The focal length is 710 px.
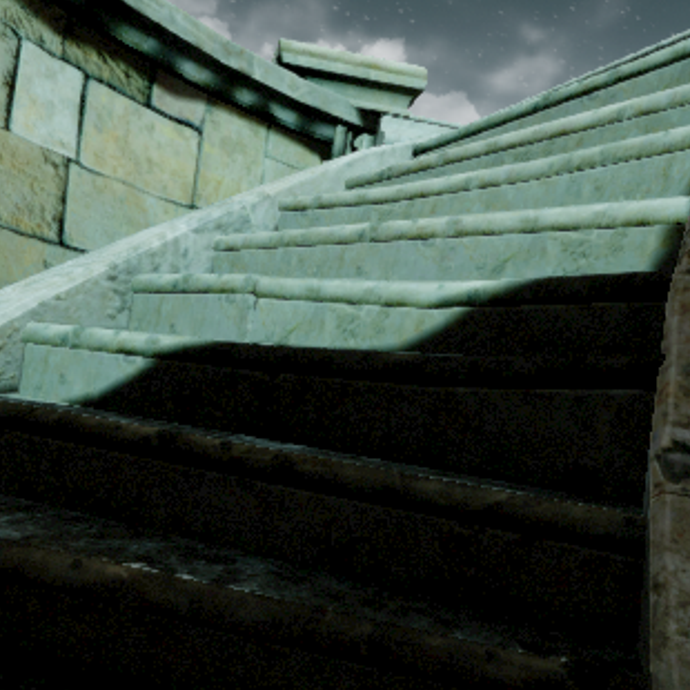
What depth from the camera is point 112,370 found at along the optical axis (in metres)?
2.25

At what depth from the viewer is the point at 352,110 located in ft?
14.3

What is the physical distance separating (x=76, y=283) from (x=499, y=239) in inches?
61.0

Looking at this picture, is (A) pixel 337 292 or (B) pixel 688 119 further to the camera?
(B) pixel 688 119

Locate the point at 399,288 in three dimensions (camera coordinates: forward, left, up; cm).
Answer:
(224, -16, 17)

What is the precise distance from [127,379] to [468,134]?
2416 millimetres

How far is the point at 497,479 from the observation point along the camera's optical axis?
1.80m

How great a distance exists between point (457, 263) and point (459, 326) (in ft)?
1.41

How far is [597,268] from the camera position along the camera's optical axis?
221 centimetres

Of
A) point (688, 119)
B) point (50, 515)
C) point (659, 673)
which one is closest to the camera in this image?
point (659, 673)

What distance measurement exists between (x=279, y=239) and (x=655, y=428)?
1862mm

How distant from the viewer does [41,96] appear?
297cm

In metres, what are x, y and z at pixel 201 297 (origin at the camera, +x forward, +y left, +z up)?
(2.69, 0.56, 0.18)

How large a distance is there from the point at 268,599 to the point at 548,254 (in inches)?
57.3

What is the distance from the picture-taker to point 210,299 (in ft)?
8.74

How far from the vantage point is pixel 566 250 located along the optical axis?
2.28 metres

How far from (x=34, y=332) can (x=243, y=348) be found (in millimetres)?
878

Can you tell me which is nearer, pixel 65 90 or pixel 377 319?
pixel 377 319

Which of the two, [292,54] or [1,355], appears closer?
[1,355]

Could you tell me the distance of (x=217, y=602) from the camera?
4.38 ft

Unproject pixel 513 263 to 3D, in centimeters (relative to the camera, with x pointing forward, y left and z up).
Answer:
(238, -52, 26)

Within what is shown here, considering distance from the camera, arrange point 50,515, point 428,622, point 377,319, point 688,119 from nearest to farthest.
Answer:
point 428,622 → point 50,515 → point 377,319 → point 688,119

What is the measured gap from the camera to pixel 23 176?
2.90 m
